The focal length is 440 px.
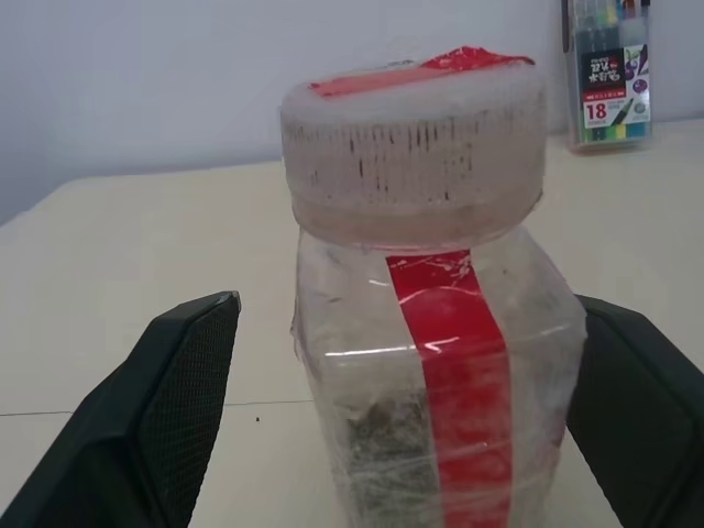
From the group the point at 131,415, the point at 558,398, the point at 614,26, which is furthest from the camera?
the point at 614,26

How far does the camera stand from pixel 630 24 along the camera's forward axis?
19.16 inches

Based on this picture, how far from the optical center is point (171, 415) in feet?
0.213

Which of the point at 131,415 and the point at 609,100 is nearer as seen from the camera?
the point at 131,415

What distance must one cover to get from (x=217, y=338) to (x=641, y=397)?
0.245ft

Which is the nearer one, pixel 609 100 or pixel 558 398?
pixel 558 398

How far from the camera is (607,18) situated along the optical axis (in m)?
0.487

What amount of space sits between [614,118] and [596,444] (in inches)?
22.25

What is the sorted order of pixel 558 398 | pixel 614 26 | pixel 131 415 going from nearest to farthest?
pixel 131 415
pixel 558 398
pixel 614 26

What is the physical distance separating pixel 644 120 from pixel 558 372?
1.899ft

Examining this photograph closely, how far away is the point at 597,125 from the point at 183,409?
0.596 m

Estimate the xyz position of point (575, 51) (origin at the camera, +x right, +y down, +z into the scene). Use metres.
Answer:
(0.271, -0.257, 0.509)

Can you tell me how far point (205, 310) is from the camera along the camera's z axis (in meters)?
0.081

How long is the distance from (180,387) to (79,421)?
0.56 inches

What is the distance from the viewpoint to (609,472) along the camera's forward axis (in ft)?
0.236

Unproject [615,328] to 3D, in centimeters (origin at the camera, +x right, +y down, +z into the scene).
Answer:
(4.5, 1.1, 7.2)

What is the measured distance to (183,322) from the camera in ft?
0.245

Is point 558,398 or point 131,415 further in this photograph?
point 558,398

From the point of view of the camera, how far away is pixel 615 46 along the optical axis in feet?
1.634

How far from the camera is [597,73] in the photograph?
20.02 inches

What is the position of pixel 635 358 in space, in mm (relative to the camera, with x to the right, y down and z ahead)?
(45, 15, 67)

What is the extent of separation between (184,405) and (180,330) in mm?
12

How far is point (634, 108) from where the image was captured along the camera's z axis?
0.513 m
